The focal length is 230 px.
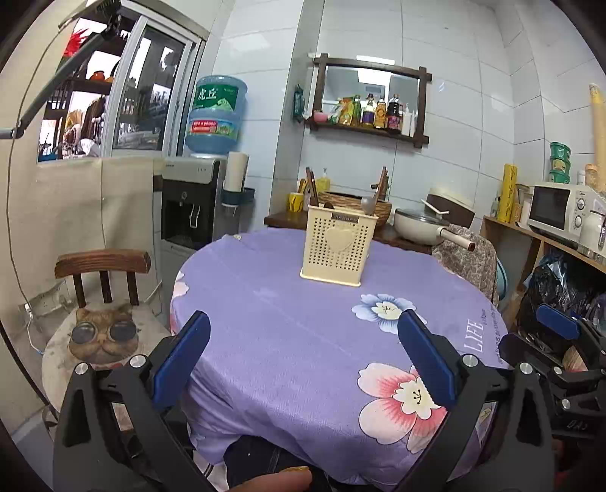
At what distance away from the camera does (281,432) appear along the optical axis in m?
0.185

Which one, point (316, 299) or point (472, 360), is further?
point (316, 299)

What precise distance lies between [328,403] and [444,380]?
18.5cm

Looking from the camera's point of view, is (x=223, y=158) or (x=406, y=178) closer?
(x=223, y=158)

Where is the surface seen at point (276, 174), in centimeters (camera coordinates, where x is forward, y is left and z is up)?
(113.9, 13.4, 35.5)

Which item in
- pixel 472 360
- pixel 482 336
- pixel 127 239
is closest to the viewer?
pixel 472 360

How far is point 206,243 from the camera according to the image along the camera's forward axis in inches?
38.08

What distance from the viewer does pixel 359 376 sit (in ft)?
0.798

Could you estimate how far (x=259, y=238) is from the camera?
69.9 centimetres

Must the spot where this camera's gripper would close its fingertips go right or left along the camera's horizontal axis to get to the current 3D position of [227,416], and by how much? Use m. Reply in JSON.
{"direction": "left", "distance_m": 0.094}

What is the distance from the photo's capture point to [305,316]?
35.8cm

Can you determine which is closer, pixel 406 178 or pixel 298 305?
pixel 298 305

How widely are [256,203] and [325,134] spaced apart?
0.654 metres

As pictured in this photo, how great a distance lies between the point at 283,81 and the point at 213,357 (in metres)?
1.196

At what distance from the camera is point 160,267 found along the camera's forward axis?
3.492 feet

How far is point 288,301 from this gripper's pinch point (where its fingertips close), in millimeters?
273

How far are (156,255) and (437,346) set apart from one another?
4.116 ft

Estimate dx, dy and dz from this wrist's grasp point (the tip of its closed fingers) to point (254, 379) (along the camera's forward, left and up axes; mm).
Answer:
(90, 53, -114)

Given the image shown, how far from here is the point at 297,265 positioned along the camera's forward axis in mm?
556

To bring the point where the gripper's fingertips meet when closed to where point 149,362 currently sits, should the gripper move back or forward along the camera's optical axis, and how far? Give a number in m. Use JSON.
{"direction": "back", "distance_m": 0.068}

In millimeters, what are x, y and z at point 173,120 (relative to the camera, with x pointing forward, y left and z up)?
(948, 673, 644)

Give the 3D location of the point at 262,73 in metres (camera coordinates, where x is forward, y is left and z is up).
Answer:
(0.971, 0.215, 0.896)

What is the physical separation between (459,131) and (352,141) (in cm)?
73.6

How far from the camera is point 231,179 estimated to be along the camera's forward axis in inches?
36.33

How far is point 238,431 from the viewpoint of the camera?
21.7cm

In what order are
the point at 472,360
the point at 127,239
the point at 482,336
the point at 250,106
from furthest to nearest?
the point at 250,106 → the point at 127,239 → the point at 482,336 → the point at 472,360

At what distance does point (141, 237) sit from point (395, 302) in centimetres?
107.3
